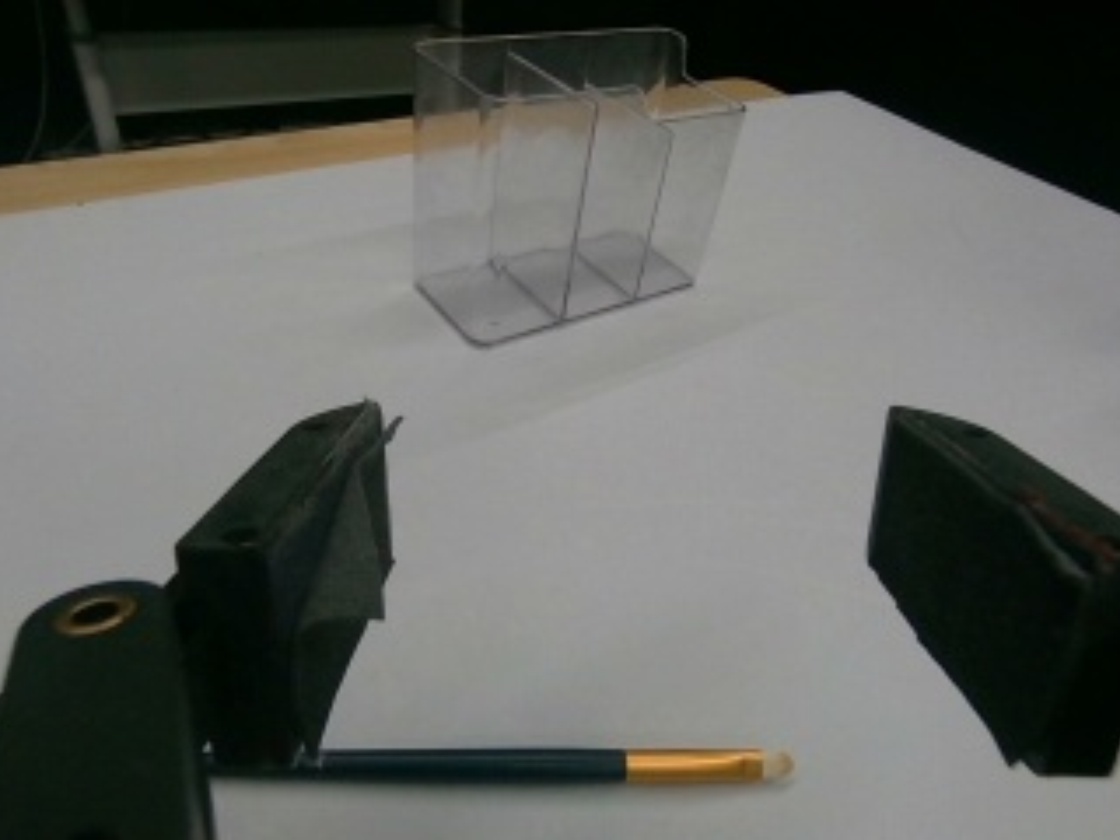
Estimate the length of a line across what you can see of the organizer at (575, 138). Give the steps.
Physical size ≈ 13.1 cm
Opposite edges: (414, 194), (722, 178)
Size in the image = √((722 - 414)² + (194 - 178)²) = 308 px
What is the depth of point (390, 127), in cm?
52.7
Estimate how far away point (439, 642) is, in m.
0.21
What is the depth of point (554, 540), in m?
0.24
